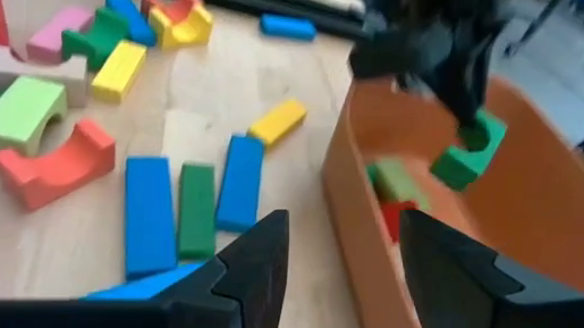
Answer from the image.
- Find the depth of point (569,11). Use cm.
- about 485.2 cm
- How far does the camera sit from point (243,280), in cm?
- about 6.5 cm
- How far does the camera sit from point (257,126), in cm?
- about 33.4 cm
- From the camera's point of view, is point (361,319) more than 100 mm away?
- yep
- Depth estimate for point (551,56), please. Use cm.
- about 354.6 cm
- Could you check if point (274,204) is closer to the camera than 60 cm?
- yep
